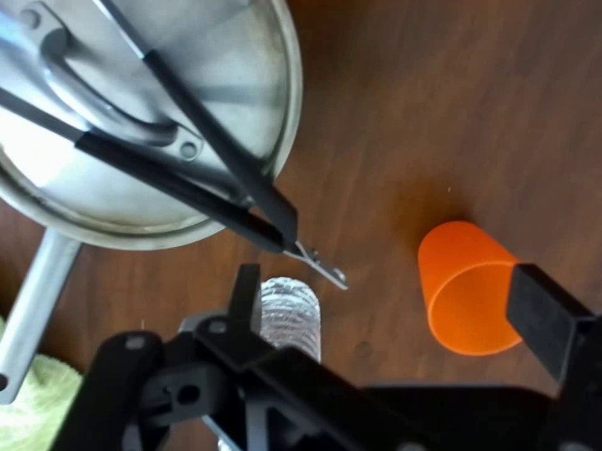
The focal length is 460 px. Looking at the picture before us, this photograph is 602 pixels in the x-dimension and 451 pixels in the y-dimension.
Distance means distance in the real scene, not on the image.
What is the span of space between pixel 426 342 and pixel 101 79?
0.350m

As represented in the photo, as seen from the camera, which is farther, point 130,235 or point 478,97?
point 478,97

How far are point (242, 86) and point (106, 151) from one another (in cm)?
7.8

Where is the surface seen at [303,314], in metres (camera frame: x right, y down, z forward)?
(0.002, 0.072, 0.371)

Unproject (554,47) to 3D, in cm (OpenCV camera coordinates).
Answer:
(17.3, -12.1, 31.5)

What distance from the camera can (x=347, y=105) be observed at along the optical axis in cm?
33.3

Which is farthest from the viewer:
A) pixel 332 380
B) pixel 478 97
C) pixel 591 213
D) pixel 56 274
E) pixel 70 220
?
pixel 591 213

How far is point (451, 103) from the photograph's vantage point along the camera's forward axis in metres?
0.332

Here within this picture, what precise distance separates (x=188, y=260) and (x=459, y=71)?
259mm

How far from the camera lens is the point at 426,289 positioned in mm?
335

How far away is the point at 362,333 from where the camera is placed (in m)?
0.429

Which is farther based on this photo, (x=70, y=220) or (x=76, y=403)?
(x=70, y=220)

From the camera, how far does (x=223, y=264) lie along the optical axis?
1.296ft

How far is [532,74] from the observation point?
0.323 meters

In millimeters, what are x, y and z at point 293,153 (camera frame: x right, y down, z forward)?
(-6, -54, 349)

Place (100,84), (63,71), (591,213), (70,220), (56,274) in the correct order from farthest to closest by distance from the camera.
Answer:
(591,213), (56,274), (70,220), (100,84), (63,71)

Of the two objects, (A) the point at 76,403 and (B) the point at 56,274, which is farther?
(B) the point at 56,274

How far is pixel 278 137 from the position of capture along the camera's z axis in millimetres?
264

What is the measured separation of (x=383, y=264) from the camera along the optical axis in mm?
394

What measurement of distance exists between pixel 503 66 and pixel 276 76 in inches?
6.84

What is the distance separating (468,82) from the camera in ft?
1.067

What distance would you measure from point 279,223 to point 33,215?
0.147m

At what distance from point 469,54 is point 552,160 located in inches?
4.24
